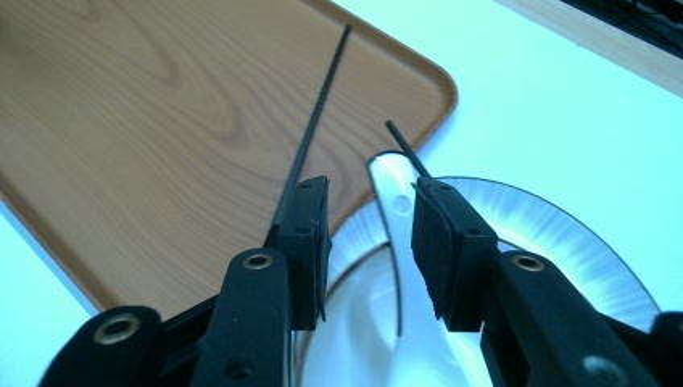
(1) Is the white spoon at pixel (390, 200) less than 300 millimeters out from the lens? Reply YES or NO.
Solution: YES
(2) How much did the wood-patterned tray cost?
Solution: Can't tell from the photo
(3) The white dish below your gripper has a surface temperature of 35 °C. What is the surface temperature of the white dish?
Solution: The white dish has a surface temperature of 35 °C.
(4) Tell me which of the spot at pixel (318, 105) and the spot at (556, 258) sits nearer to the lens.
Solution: The spot at (556, 258)
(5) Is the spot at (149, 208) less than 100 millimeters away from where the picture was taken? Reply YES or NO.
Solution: NO
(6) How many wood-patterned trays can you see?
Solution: There is one wood-patterned tray.
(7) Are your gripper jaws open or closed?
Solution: Open
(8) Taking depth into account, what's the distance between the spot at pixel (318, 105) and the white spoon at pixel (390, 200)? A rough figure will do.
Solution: 144 millimeters
